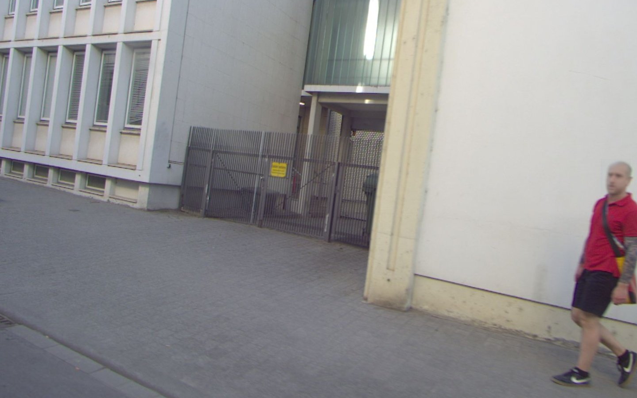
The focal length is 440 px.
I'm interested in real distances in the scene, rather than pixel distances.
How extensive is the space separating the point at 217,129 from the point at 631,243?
10.3 metres

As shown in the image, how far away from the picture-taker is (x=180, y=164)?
11.0 m

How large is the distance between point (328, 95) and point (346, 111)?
2108 millimetres

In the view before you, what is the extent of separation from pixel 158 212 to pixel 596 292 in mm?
9533

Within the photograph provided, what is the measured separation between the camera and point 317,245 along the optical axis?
8543mm

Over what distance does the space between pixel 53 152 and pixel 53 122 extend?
2.63 ft

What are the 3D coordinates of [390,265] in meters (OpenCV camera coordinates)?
(0.85, 0.76, 5.17)

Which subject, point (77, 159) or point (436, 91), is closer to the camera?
point (436, 91)

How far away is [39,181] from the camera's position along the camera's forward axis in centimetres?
1305

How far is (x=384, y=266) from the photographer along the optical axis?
518cm

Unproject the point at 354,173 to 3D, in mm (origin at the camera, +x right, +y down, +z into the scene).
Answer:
(718, -485, 8686)

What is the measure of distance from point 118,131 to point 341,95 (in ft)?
22.1

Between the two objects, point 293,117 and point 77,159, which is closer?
point 77,159

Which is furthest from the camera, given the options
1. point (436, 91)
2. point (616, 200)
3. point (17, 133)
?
point (17, 133)

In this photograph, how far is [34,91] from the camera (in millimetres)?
13007

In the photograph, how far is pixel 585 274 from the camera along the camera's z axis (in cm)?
379

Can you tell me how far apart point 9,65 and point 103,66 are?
13.4 ft

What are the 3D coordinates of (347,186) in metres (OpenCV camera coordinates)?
(0.58, -0.23, 8.75)

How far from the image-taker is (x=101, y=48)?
1167cm

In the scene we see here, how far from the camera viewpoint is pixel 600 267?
3502 mm

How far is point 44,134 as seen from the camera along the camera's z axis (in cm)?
1291

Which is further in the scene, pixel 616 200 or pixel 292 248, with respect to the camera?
pixel 292 248

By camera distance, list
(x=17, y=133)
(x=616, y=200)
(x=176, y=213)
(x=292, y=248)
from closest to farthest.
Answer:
(x=616, y=200)
(x=292, y=248)
(x=176, y=213)
(x=17, y=133)
